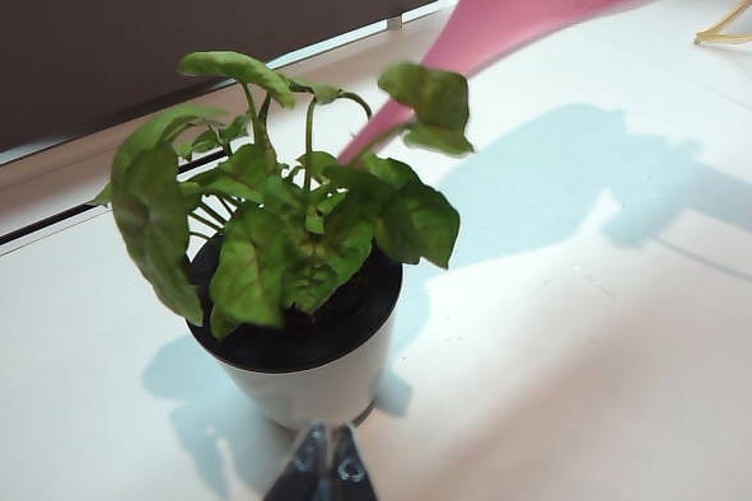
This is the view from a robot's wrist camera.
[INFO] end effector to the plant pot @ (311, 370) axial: 6.5 inches
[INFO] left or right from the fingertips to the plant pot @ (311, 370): left
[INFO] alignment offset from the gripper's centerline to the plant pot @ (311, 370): left by 1.3 inches, down by 5.6 inches
